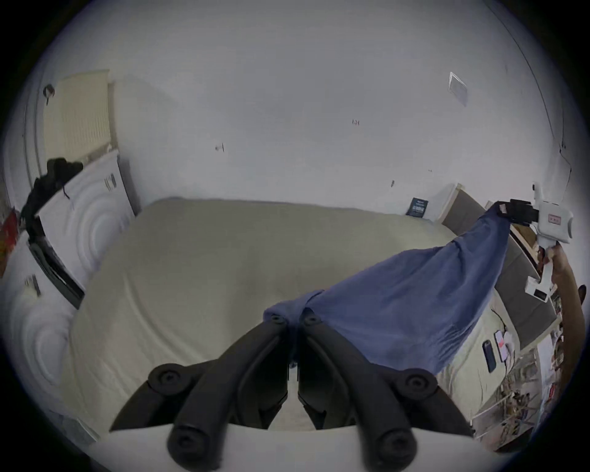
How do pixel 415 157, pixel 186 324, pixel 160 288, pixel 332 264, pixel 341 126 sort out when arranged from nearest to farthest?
pixel 186 324 → pixel 160 288 → pixel 332 264 → pixel 341 126 → pixel 415 157

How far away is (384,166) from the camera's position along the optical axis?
0.85 metres

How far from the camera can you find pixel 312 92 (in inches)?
23.69

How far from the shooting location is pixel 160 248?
0.54 metres

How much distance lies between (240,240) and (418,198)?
115.8cm

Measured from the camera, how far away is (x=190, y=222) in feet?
2.25

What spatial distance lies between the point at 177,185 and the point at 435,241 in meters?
1.55

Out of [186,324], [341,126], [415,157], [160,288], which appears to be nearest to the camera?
[186,324]

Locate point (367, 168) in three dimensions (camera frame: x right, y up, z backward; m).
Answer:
(0.398, 0.376, -0.861)

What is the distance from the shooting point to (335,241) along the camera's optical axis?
72.0 cm

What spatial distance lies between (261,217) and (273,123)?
0.45 meters

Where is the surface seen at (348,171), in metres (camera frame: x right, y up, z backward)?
(0.289, 0.351, -0.870)

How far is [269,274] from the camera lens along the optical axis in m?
0.54

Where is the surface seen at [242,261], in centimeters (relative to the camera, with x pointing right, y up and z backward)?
(-17.7, -8.5, -56.3)

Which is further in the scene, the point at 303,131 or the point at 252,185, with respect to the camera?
the point at 252,185

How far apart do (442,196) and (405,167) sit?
49.2 cm

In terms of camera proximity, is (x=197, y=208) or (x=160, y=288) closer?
(x=160, y=288)

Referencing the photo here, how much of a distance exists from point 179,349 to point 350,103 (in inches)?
43.67

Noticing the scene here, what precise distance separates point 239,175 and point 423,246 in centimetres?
105.4

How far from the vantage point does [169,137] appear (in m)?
0.65

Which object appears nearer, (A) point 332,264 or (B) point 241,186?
(A) point 332,264

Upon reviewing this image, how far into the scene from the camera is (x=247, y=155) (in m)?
0.78

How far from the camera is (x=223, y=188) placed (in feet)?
2.88
